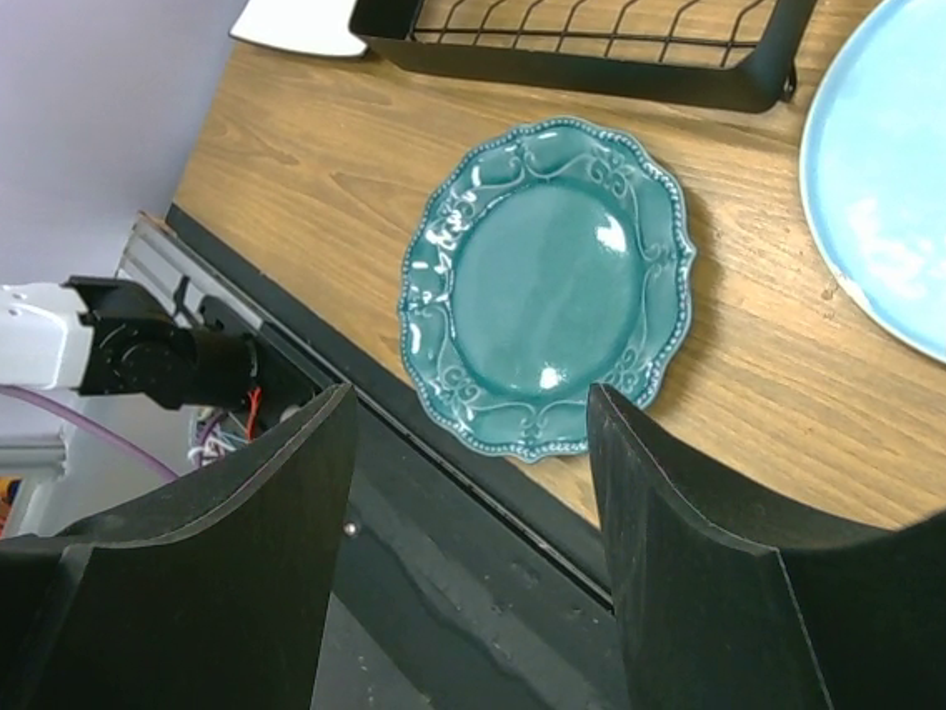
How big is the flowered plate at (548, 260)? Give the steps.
Physical size ≈ 20.1 cm
Edges: (533, 461), (559, 119)
Size in the image = √((559 - 533)² + (461 - 119)²) = 343 px
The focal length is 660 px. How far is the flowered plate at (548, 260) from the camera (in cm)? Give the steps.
Depth = focal length × physical size / size in the image = 660 × 20.1 / 343 = 38.7 cm
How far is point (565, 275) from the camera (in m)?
0.391
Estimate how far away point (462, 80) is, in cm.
47.8
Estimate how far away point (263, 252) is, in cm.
58.4
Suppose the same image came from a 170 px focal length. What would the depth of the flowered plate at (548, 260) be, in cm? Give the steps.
Depth = focal length × physical size / size in the image = 170 × 20.1 / 343 = 10.0 cm
